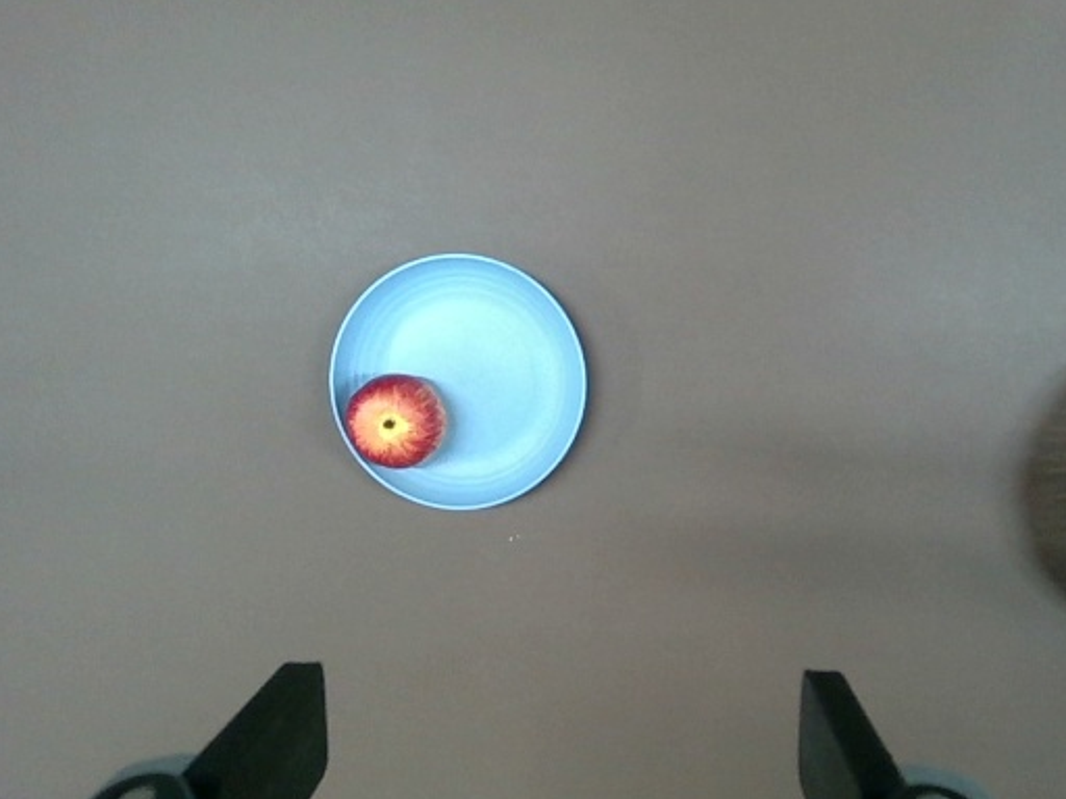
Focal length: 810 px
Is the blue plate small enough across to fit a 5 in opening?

No.

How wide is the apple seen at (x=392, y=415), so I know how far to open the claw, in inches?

2.8

